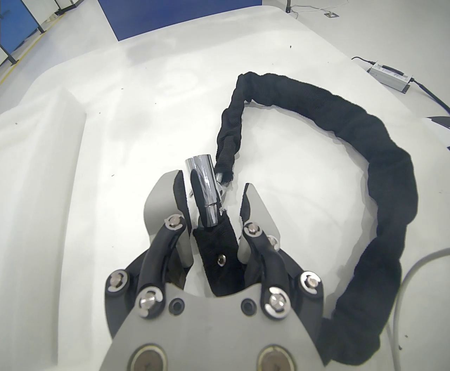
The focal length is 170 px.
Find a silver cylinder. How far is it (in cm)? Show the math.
Location: (205, 187)
Edge pixels: (197, 156), (215, 225)
Span in the image = √((215 - 197)² + (225 - 156)²) = 71 px
Real span ≈ 4.6 cm
Distance = focal length · real span / span in the image = 170 · 4.6 / 71 = 11.0 cm
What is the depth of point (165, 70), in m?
0.274
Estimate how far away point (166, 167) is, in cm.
17.3
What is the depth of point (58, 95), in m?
0.202
